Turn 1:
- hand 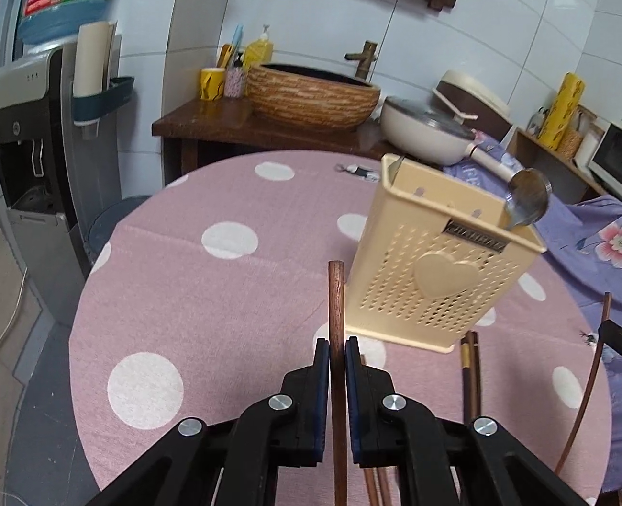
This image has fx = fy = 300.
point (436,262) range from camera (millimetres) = 205
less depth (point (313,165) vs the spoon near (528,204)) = spoon near (528,204)
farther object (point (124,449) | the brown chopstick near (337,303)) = point (124,449)
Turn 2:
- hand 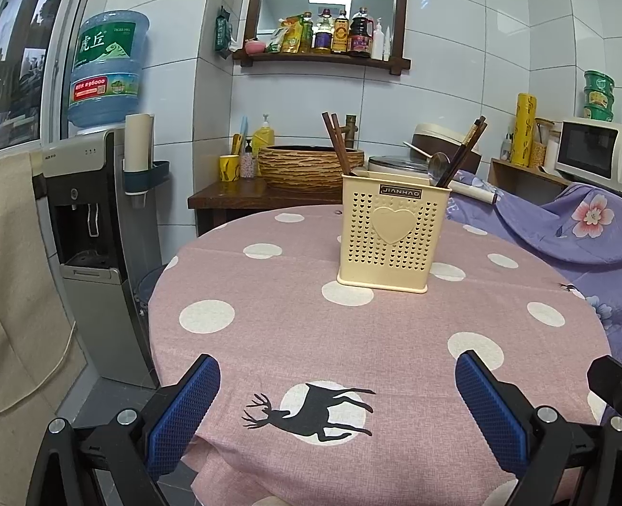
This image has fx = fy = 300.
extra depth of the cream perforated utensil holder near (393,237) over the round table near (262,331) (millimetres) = 60
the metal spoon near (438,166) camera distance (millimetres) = 373
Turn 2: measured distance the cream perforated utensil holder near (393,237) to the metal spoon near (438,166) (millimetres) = 122
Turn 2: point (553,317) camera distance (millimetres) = 333
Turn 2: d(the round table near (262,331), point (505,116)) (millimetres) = 1566
